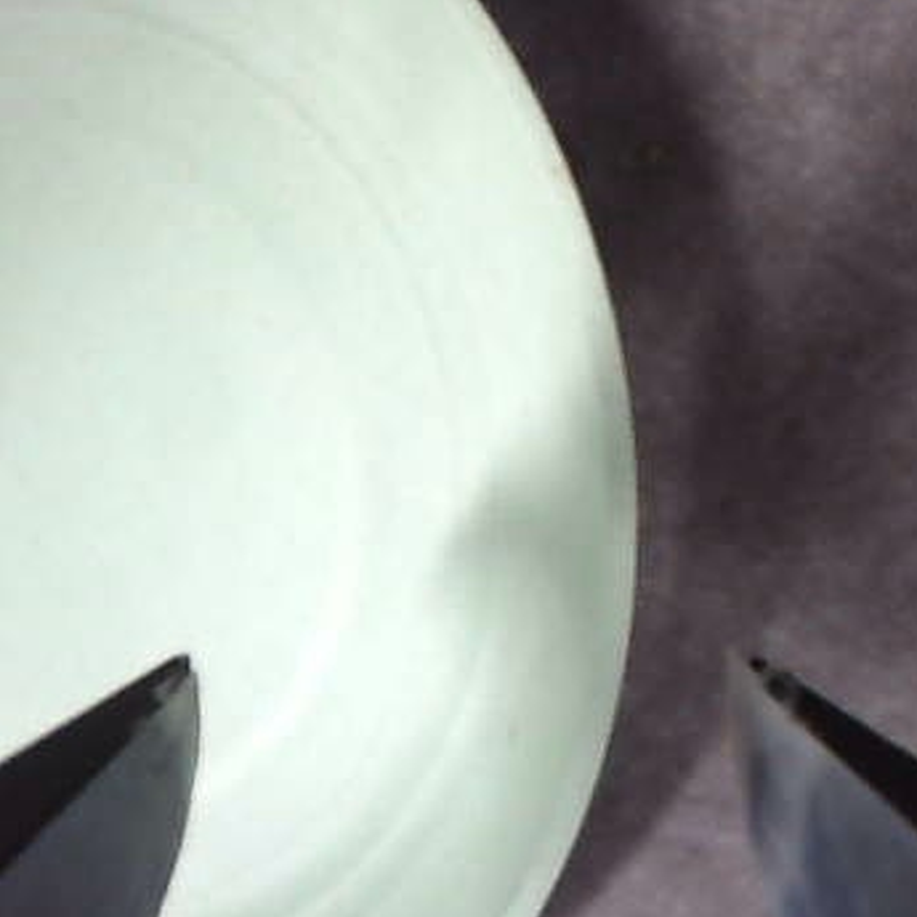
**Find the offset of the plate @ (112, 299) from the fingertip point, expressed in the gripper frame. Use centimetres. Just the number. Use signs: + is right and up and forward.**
[-5.4, +3.1, +5.5]

